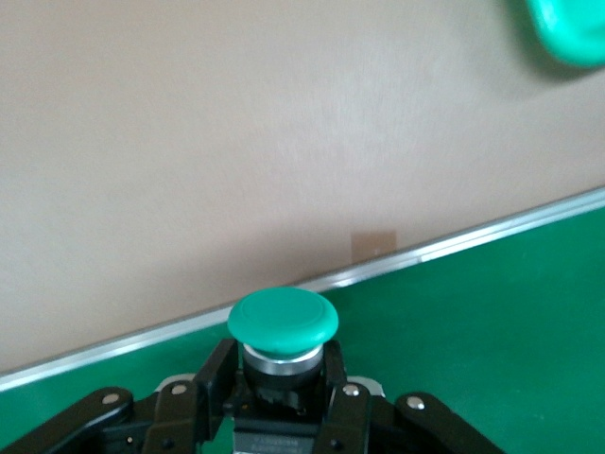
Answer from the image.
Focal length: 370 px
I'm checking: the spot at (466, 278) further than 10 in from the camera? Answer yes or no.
No.
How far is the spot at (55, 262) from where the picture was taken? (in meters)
0.267 m.
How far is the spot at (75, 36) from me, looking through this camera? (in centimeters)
24.6 cm.
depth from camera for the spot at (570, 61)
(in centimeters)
19.5 cm.
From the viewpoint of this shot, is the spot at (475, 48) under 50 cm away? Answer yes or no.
Yes.
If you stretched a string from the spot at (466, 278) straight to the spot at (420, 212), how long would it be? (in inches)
3.0 in.
